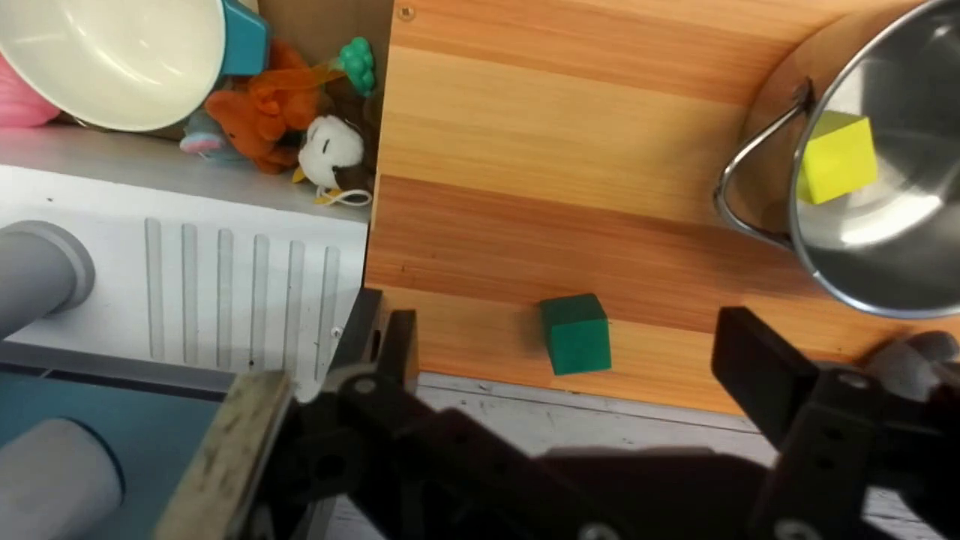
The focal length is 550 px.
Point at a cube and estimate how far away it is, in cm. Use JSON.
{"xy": [577, 341], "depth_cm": 28.2}
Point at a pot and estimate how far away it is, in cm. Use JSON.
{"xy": [773, 112], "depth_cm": 23.2}
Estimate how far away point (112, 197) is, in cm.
28.7
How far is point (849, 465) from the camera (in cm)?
8.3
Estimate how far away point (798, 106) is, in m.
0.21
